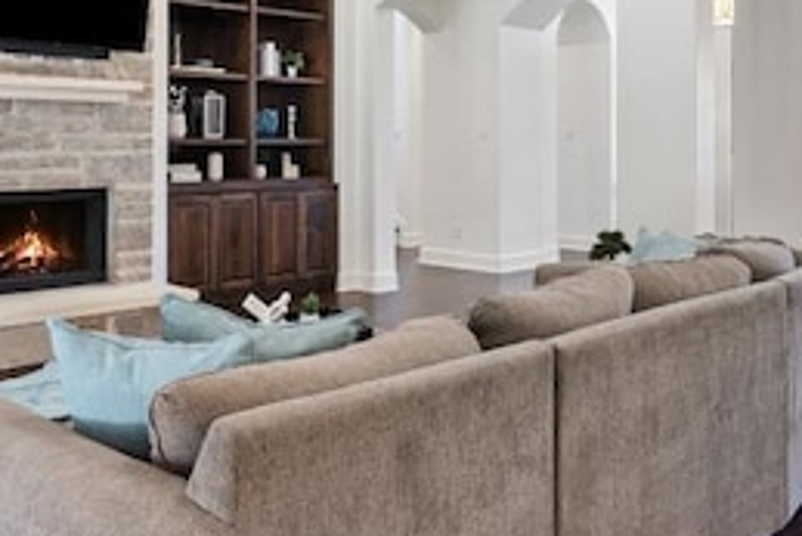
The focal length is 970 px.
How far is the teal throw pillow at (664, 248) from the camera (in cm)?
410.2
